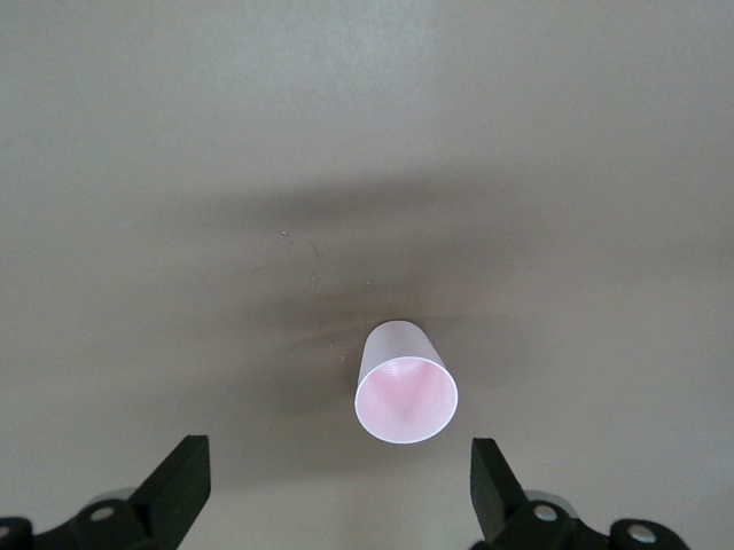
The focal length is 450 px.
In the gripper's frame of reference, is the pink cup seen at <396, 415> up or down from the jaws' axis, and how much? 65 millimetres down.
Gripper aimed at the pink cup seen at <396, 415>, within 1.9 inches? no
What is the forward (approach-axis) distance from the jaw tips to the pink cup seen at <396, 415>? 191 millimetres forward.
